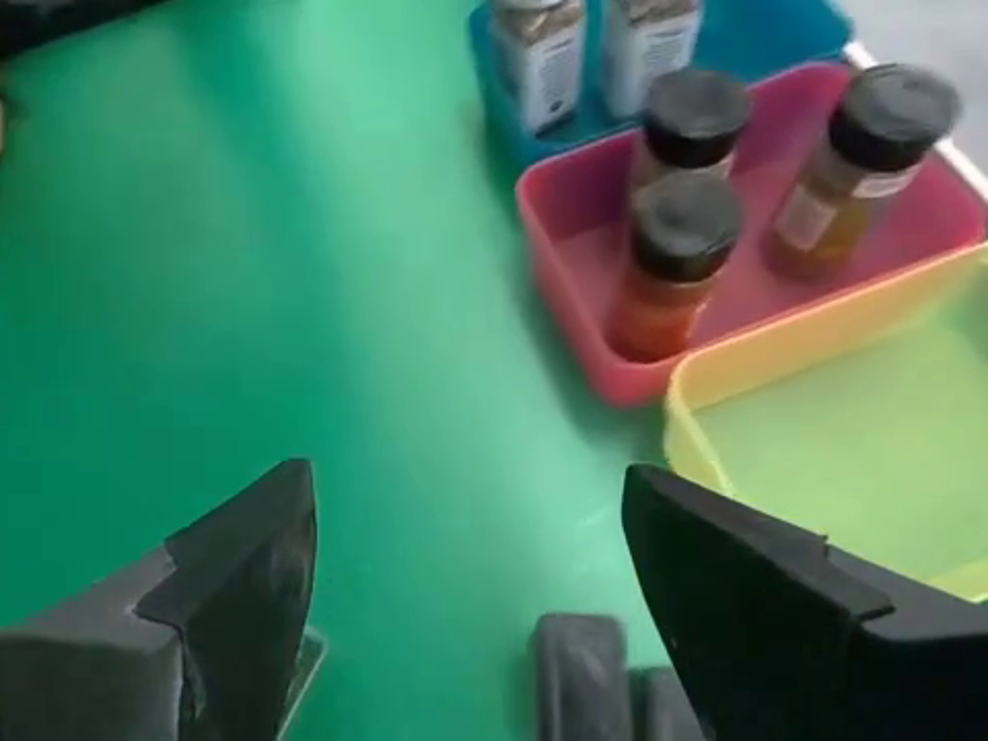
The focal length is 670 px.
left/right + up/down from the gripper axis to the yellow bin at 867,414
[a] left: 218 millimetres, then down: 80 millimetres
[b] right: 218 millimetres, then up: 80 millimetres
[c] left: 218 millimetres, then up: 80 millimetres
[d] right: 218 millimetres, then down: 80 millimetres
d
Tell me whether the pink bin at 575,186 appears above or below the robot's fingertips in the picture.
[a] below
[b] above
b
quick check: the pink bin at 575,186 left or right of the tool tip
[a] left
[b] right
b
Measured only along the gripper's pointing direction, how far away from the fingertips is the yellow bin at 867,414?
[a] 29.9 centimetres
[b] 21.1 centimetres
b
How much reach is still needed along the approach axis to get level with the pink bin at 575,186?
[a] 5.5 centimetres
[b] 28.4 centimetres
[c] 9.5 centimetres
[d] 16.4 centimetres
b
